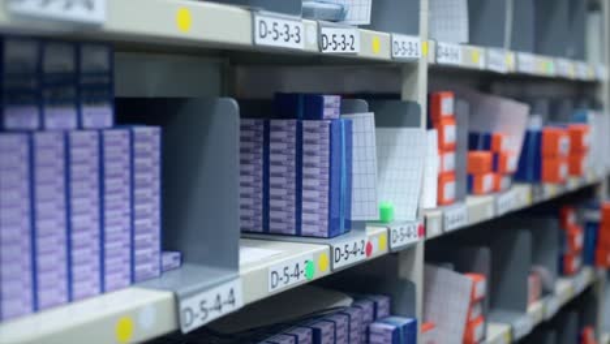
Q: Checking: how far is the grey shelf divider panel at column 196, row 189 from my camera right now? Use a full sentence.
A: The distance from the camera to the grey shelf divider panel at column 196, row 189 is 157.0 cm.
